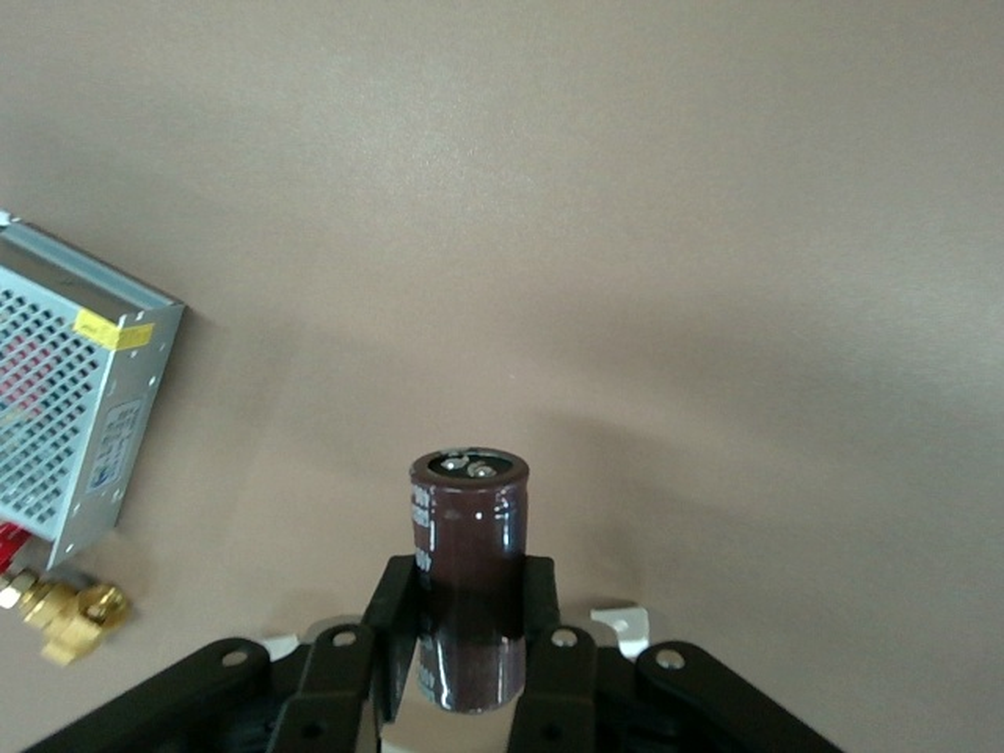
Cutting the photo along a vertical line between the brass fitting and the dark brown capacitor, which half, right or left, would the dark brown capacitor end up in? right
To push the brass fitting toward the dark brown capacitor, should I put my hand on the left or right side of the brass fitting, as seen from the camera? left
With +z pointing forward from the camera, does the brass fitting have the lesser z coordinate compared with the dark brown capacitor? no
